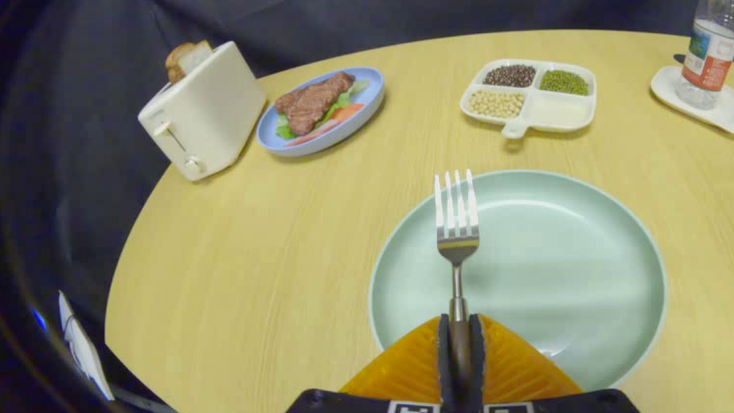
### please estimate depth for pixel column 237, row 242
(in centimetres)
33.4

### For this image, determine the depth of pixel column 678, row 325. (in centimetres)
11.7

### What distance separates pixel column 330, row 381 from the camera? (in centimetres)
19.8

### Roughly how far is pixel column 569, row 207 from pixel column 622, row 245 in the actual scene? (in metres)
0.058

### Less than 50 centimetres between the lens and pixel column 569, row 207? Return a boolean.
true

